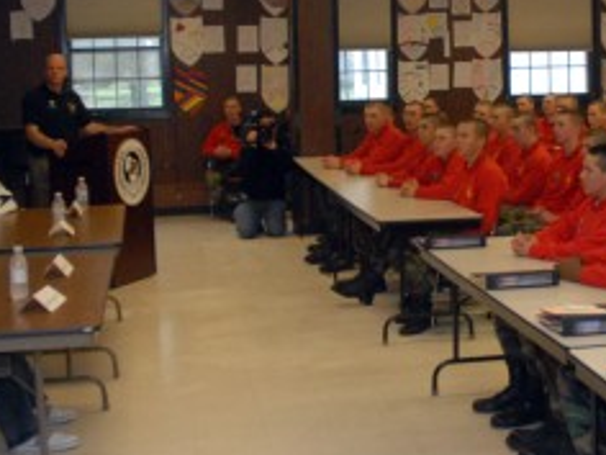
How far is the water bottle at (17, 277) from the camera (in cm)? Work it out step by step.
Edges: (17, 246), (20, 302)
True size ≈ 21.2 cm
Size in pixels = √((20 - 17)² + (302 - 246)²) = 56 px
Focal length ≈ 1230 px
Distance = focal length × true size / size in pixels = 1230 × 21.2 / 56 = 465.6 cm
